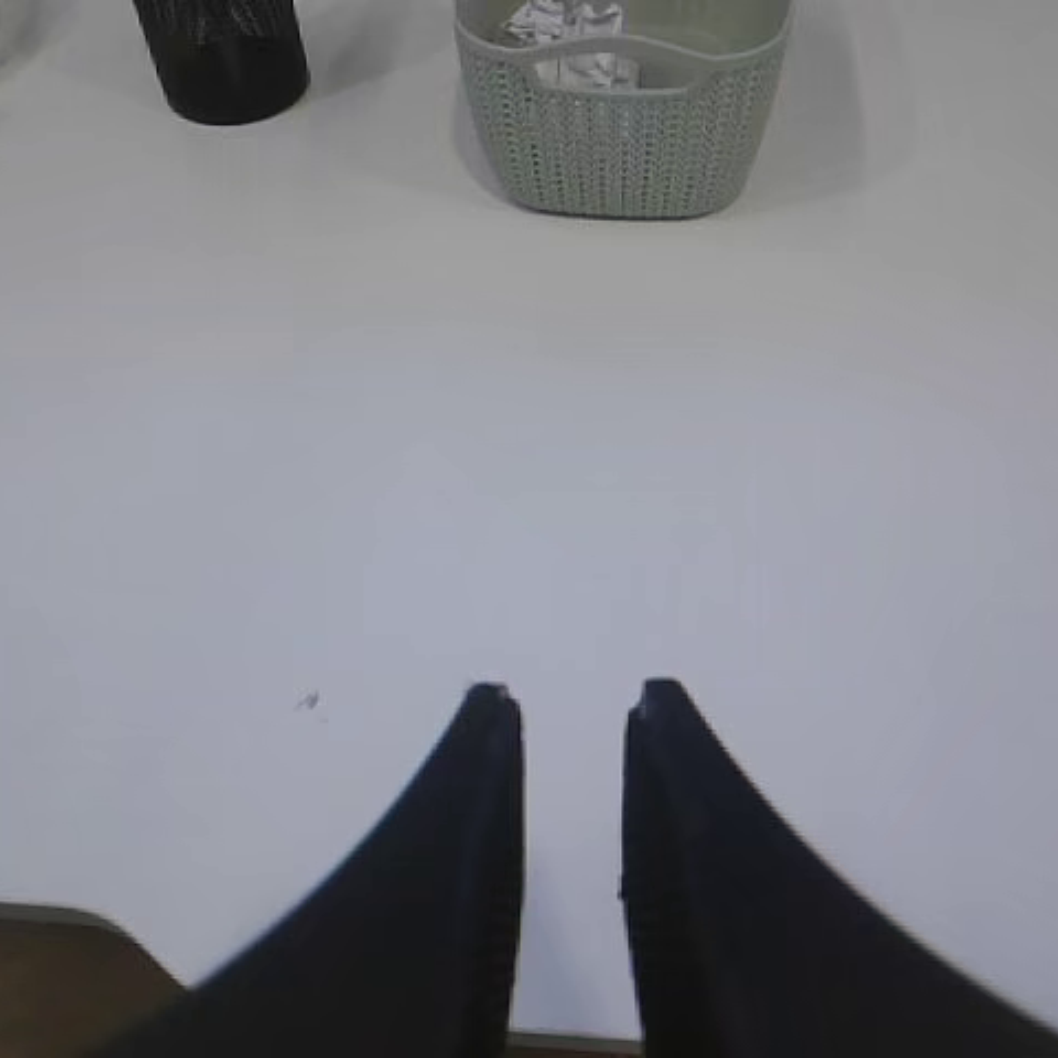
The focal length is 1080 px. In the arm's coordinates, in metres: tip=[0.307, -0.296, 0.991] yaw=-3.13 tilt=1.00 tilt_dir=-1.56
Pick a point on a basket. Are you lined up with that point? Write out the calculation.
Basket: at (629, 124)
Going straight down, the gripper lands at: (566, 1006)
Offset right in the picture ≈ 0.033 m
Offset up in the picture ≈ 0.349 m
Picture right, in the arm's axes = (cos(yaw), sin(yaw)) = (cos(-3.13), sin(-3.13)) = (-1.000, -0.012)
Picture up, in the arm's axes = (-sin(yaw), cos(yaw)) = (0.012, -1.000)
Move = offset right × picture right + offset up × picture up = 0.033 × (-1.000, -0.012) + 0.349 × (0.012, -1.000) = (-0.029, -0.349) m
Goal = tip + move = (0.307, -0.296) + (-0.029, -0.349) = (0.278, -0.645) m
Distance to move = √((-0.029)² + (-0.349)²) = 0.350 m
Lined up (within 0.02 m)? 0.350 ≥ 0.02, so no
